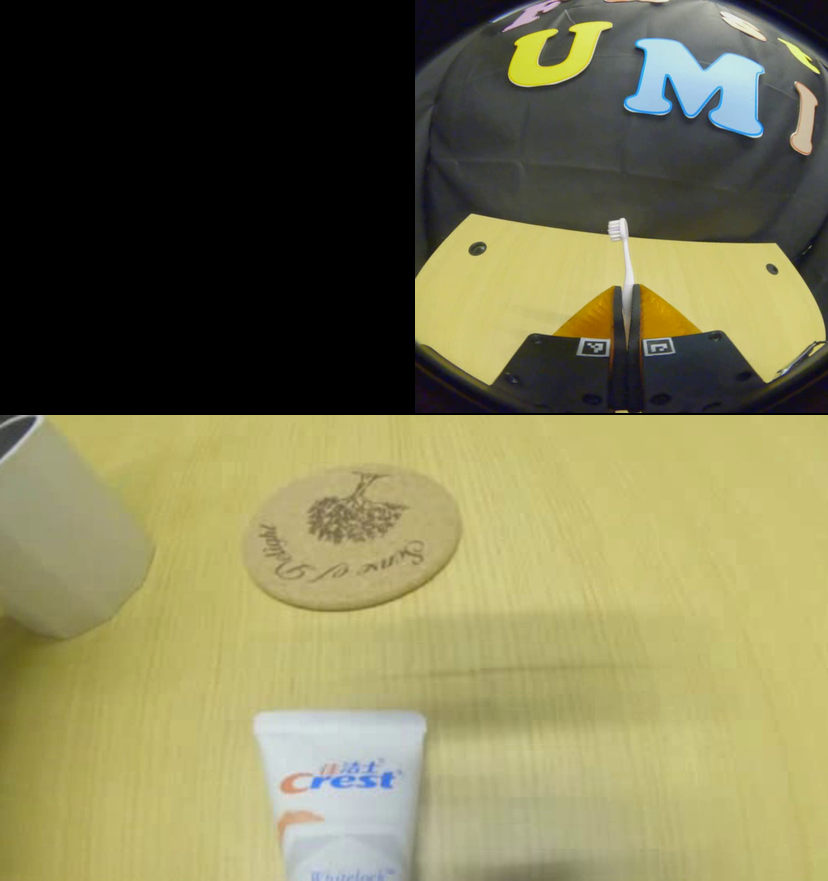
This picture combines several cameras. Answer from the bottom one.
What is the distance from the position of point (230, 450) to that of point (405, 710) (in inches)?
8.40

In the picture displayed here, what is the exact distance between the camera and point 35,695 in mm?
186

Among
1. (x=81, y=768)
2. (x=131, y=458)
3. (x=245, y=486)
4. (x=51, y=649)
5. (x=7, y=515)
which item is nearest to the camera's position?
(x=7, y=515)

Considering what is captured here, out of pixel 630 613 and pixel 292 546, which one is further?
pixel 292 546

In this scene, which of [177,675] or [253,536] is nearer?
[177,675]

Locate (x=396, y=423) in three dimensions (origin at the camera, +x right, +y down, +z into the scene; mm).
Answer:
(-6, -145, 267)

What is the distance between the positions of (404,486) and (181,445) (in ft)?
0.550

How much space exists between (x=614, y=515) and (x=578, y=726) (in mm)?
117

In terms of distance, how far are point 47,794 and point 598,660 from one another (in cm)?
21.7

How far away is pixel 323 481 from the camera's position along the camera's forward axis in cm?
23.3

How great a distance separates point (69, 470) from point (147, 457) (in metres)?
0.148

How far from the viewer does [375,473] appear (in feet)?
0.763

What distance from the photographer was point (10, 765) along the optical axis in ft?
0.550

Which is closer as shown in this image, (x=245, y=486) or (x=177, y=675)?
(x=177, y=675)

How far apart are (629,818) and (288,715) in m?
0.112

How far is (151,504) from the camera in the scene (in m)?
0.250

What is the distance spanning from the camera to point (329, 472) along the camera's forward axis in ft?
0.778

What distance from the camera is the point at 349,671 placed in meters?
0.177

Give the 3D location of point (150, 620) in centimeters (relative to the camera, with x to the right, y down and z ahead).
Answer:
(-11.0, -1.8, 20.0)

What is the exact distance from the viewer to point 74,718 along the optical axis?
17.7 cm

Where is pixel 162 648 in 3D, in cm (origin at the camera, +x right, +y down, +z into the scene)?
(-10.1, -0.4, 19.1)

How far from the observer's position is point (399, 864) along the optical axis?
12.3cm

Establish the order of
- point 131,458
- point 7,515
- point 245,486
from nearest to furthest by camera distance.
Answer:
point 7,515, point 245,486, point 131,458
